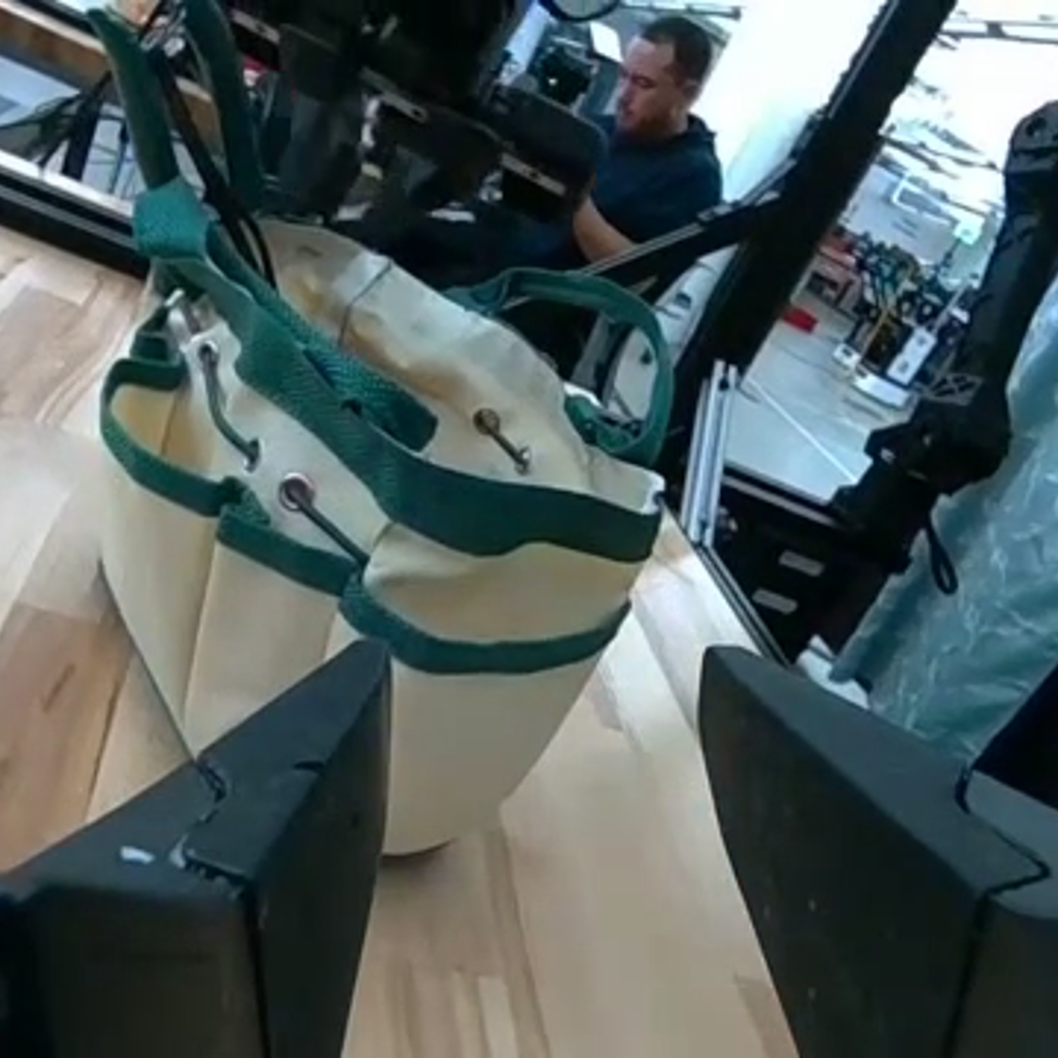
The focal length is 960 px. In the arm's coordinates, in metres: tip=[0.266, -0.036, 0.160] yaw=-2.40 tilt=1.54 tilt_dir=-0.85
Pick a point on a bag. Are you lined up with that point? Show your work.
Bag: pixel (368, 559)
Where the gripper would land, going straight down: below the picture
Offset right in the picture ≈ -0.015 m
Offset up in the picture ≈ 0.127 m
Picture right, in the arm's axes = (cos(yaw), sin(yaw)) = (cos(-2.40), sin(-2.40)) = (-0.737, -0.675)
Picture up, in the arm's axes = (-sin(yaw), cos(yaw)) = (0.675, -0.737)
Move = offset right × picture right + offset up × picture up = -0.015 × (-0.737, -0.675) + 0.127 × (0.675, -0.737) = (0.097, -0.083) m
Goal = tip + move = (0.266, -0.036) + (0.097, -0.083) = (0.363, -0.119) m
Distance to move = √(0.097² + (-0.083)²) = 0.128 m
Lined up (within 0.02 m)? 0.128 ≥ 0.02, so no
